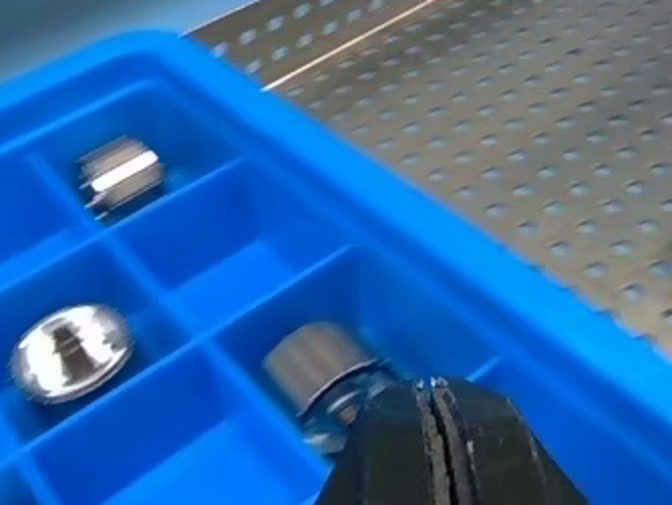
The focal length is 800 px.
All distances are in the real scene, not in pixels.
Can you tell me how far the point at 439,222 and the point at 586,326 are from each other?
46 mm

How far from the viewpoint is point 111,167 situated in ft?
0.870

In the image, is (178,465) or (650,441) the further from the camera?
(178,465)

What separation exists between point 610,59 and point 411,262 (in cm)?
21.8

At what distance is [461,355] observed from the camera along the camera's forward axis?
0.201 metres

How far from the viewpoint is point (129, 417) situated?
8.07 inches

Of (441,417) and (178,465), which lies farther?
(178,465)

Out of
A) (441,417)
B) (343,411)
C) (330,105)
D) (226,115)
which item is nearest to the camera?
(441,417)

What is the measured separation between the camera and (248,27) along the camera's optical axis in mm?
372

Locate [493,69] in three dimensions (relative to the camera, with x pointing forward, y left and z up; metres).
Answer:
(0.367, -0.073, 0.084)

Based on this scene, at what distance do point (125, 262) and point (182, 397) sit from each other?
4.7cm

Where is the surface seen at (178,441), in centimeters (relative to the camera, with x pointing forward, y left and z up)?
(21.8, 4.4, -5.3)

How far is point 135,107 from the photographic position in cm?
27.8

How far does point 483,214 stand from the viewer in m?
0.296

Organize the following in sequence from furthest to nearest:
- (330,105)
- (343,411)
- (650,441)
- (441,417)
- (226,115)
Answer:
1. (330,105)
2. (226,115)
3. (343,411)
4. (650,441)
5. (441,417)

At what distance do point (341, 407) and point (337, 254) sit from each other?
0.141ft

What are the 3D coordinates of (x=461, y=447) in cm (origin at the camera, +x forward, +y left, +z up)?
(7.8, -1.3, -2.0)

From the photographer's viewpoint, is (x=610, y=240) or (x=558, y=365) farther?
(x=610, y=240)

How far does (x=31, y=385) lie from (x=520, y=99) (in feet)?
0.772

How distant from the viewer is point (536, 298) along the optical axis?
0.581 ft

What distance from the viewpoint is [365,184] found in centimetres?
21.1

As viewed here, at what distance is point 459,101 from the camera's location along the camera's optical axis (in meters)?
0.352

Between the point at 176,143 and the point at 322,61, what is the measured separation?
0.118m
